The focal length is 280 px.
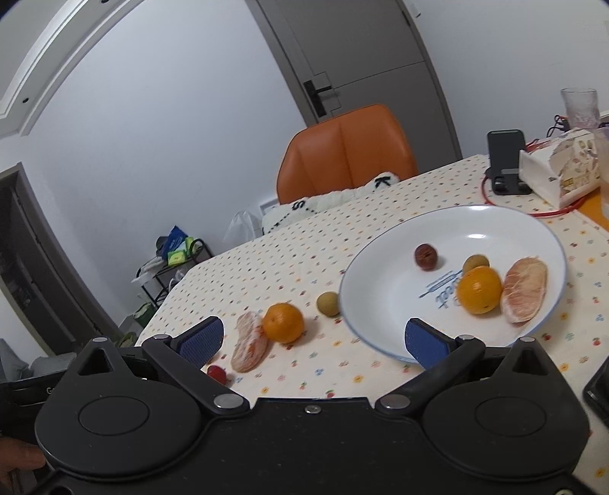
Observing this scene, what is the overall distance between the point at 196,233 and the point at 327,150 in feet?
4.712

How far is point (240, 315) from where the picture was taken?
14.60 inches

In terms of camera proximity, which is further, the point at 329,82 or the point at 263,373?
the point at 329,82

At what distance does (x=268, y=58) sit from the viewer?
1.414 metres

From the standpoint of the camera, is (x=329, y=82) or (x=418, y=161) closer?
(x=329, y=82)

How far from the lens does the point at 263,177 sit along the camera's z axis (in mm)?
1773

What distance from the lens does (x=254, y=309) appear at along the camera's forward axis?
14.50 inches

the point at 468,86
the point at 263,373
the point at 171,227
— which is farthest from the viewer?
the point at 171,227

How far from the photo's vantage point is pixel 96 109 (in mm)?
1495

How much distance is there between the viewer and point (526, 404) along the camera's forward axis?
4.5cm

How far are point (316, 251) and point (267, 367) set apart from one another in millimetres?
217

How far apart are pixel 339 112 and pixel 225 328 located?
153.9 centimetres

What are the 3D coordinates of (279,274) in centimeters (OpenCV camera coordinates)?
(-5.1, 3.5, 42.4)

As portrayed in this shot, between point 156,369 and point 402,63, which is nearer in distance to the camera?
point 156,369

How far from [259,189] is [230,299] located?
1.482 metres

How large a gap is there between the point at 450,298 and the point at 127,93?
7.324ft

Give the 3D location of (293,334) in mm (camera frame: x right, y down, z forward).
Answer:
(-19, 82, 272)

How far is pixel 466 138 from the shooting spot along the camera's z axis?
142.9 cm

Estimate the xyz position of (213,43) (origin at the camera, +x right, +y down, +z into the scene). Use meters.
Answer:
(-0.628, -1.300, 1.355)

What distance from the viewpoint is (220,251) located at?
2.026m

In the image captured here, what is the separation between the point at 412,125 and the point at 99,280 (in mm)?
2997

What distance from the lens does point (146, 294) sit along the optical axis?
1.997 m

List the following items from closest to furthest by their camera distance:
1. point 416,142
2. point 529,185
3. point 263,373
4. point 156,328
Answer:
point 263,373, point 529,185, point 156,328, point 416,142
